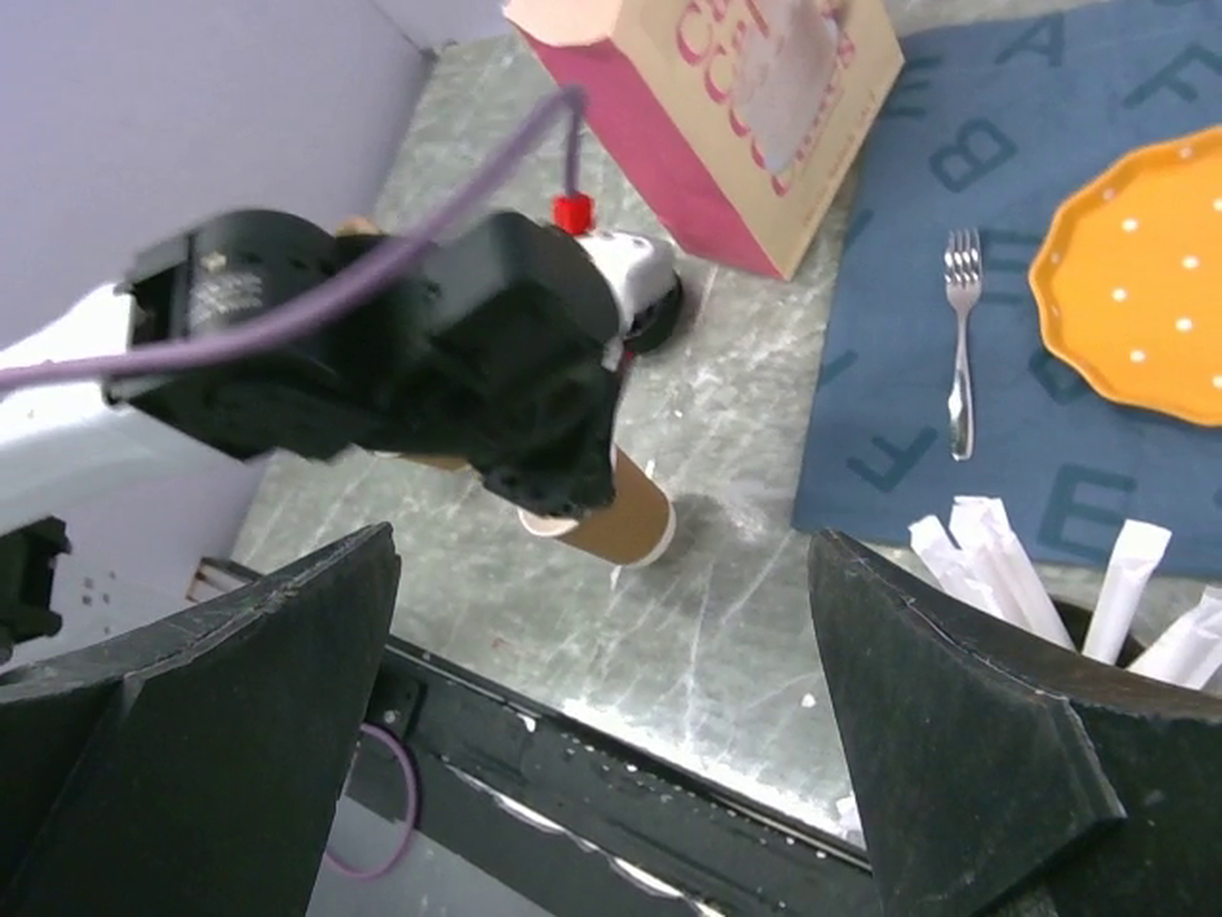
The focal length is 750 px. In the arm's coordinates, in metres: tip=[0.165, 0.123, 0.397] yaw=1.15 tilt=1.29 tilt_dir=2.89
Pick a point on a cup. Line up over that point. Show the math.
Cup: pixel (631, 533)
Going straight down, the gripper lands at: (932, 680)
Offset right in the image ≈ -0.170 m
Offset up in the image ≈ 0.097 m
Image right, in the arm's axes = (cos(yaw), sin(yaw)) = (cos(1.15), sin(1.15)) = (0.408, 0.913)
Image up, in the arm's axes = (-sin(yaw), cos(yaw)) = (-0.913, 0.408)
Move = offset right * image right + offset up * image up = -0.170 * (0.408, 0.913) + 0.097 * (-0.913, 0.408) = (-0.158, -0.116) m
New position = tip + move = (0.165, 0.123) + (-0.158, -0.116) = (0.007, 0.007) m
Distance to move = sqrt((-0.158)^2 + (-0.116)^2) = 0.196 m
Lined up before moving (within 0.02 m)? 0.196 >= 0.02, so no
